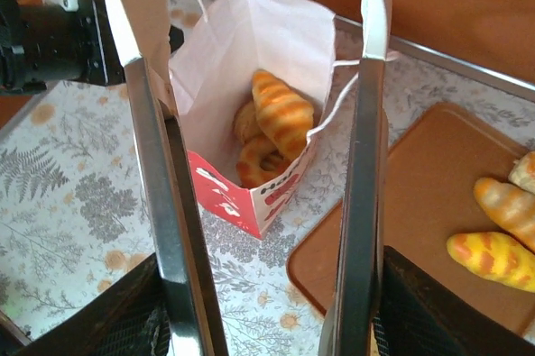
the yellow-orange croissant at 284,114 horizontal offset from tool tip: 2.2 centimetres right.
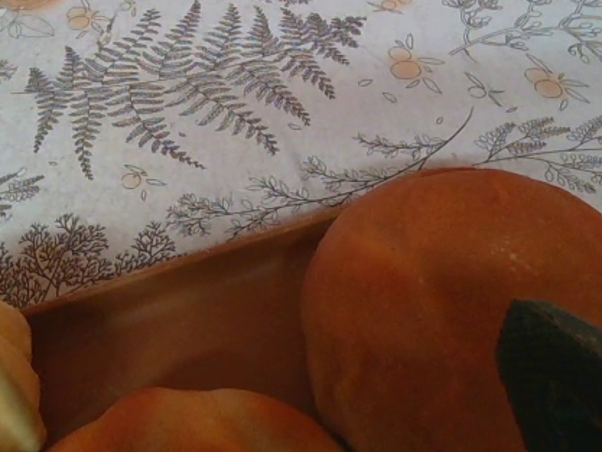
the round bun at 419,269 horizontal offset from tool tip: 4.4 centimetres right.
